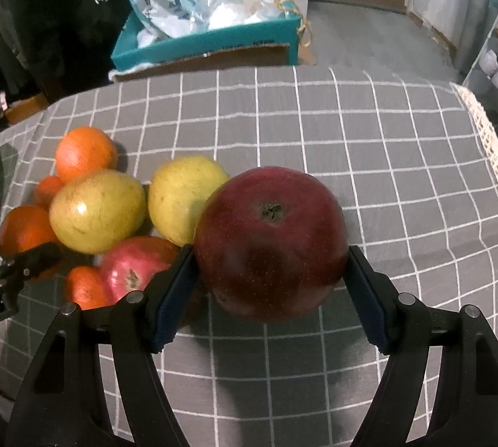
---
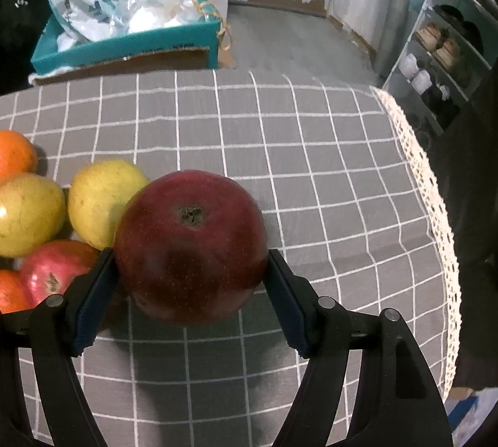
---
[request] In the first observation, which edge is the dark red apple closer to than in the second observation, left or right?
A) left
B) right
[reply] B
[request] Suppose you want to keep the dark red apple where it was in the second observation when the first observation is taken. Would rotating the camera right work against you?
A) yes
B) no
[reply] B
